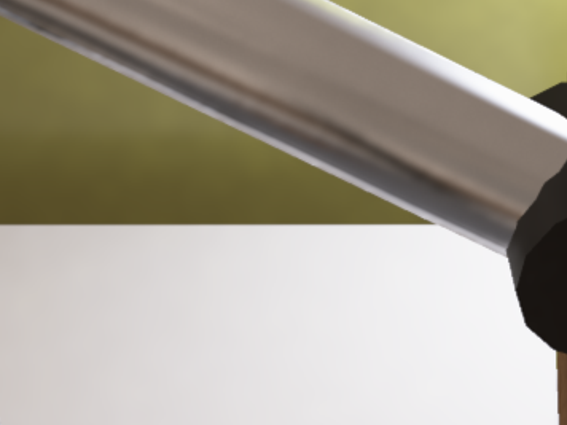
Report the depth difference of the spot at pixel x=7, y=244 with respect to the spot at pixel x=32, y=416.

About 13.7 cm.

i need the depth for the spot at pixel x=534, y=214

About 48.8 cm.

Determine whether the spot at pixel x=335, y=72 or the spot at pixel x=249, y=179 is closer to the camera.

The spot at pixel x=335, y=72.

